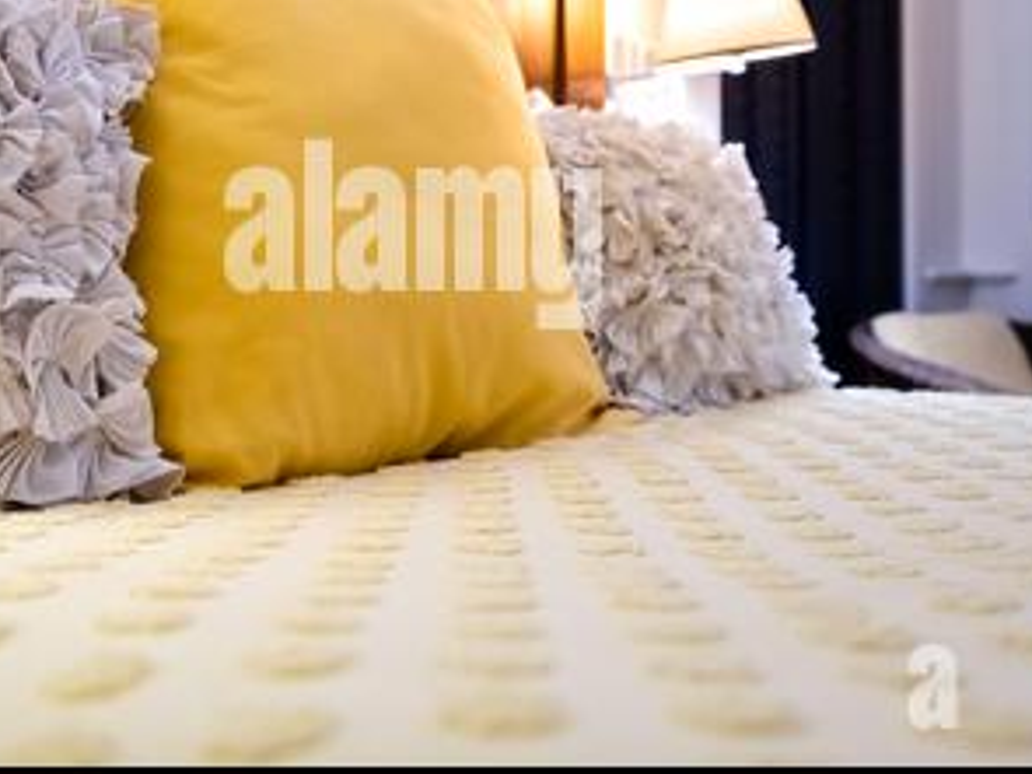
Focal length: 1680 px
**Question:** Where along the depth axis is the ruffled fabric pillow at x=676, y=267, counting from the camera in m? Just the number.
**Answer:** 1.83

